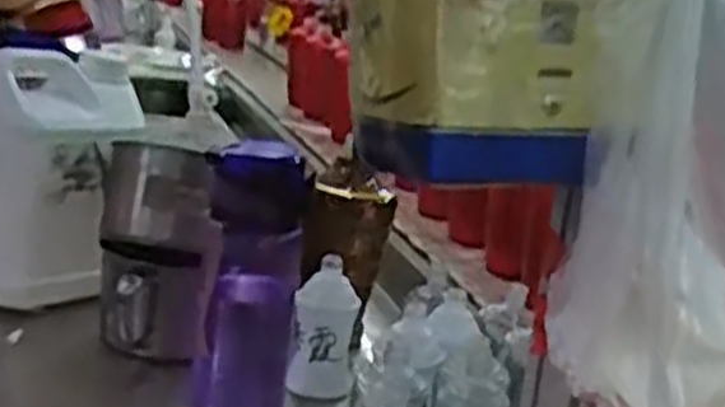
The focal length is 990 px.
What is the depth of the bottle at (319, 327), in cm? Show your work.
Edges: (333, 254), (317, 400)
Actual size ≈ 12.2 cm
Size in the image = √((333 - 317)² + (400 - 254)²) = 147 px
Depth = focal length · actual size / size in the image = 990 · 12.2 / 147 = 82.2 cm
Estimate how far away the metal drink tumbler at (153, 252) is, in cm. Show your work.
Edges: (170, 145), (147, 359)
Actual size ≈ 18.5 cm
Size in the image = √((170 - 147)² + (359 - 145)²) = 215 px
Depth = focal length · actual size / size in the image = 990 · 18.5 / 215 = 85.2 cm
